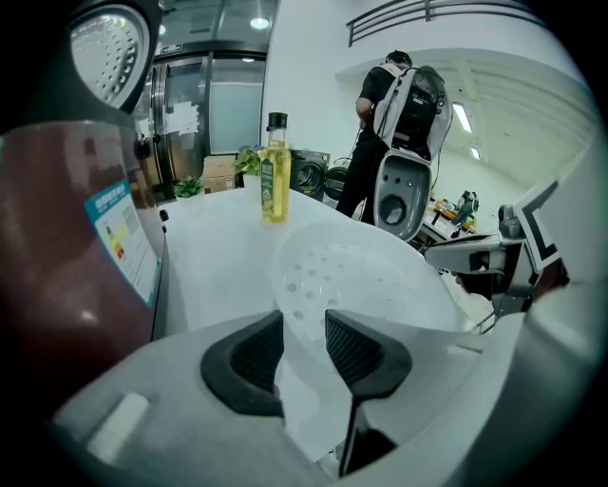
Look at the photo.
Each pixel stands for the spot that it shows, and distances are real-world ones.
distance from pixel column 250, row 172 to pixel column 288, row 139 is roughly 7.8ft
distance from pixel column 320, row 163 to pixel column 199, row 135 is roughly 6.7ft
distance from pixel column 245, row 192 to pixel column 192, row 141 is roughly 8.4ft
